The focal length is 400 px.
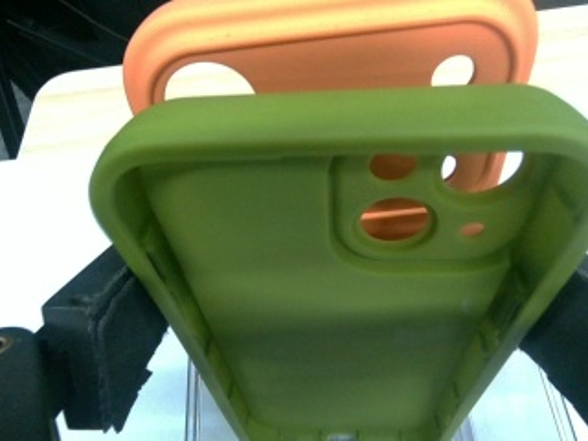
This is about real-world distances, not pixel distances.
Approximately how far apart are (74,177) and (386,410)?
0.736 feet

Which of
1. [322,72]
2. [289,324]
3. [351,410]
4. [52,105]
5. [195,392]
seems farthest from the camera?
[52,105]

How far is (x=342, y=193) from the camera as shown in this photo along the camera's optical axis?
2.47 inches

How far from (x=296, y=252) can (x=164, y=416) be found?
15.3 centimetres

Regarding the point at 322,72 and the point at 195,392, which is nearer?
the point at 322,72

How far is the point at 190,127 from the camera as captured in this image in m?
0.053

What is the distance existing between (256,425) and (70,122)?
268 mm

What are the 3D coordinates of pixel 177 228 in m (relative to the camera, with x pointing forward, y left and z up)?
(0.068, 0.020, -0.001)

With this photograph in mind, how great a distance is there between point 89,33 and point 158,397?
3.962ft

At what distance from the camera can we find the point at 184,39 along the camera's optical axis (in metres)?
0.068

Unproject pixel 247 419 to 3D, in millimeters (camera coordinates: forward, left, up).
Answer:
(125, 15, -63)

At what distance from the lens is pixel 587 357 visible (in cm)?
6.8

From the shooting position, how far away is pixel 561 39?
0.283m

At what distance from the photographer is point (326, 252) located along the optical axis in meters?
0.071

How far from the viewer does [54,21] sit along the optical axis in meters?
1.050

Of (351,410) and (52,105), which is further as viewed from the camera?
(52,105)

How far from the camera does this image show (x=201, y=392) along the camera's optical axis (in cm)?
18.5

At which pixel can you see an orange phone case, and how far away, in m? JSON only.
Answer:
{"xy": [324, 45], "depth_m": 0.064}

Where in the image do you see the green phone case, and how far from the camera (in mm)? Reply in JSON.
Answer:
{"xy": [315, 304], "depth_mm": 81}
